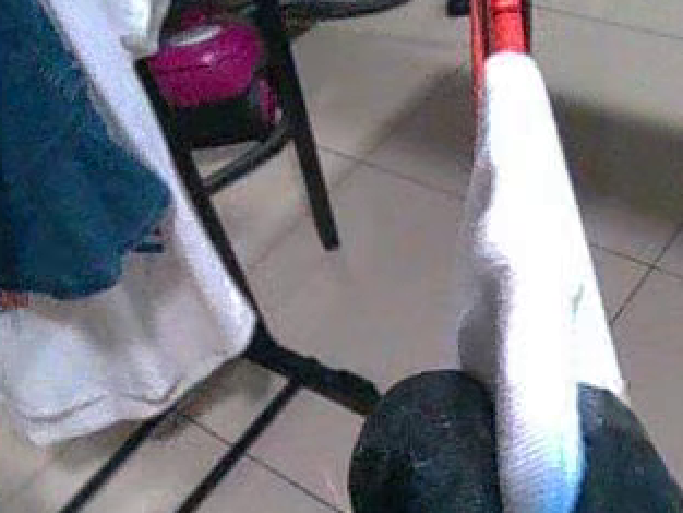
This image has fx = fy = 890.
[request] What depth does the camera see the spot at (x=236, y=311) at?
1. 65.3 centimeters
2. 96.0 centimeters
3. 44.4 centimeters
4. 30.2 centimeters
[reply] 2. 96.0 centimeters
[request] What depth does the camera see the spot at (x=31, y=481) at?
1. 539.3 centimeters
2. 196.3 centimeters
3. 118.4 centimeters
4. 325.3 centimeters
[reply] 3. 118.4 centimeters
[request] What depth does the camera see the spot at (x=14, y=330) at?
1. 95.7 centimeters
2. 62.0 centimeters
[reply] 1. 95.7 centimeters
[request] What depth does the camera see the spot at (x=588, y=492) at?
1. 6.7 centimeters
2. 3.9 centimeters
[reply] 1. 6.7 centimeters
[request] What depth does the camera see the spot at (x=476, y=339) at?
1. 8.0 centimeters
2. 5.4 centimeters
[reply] 1. 8.0 centimeters
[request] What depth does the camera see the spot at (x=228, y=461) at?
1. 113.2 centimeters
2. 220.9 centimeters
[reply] 1. 113.2 centimeters
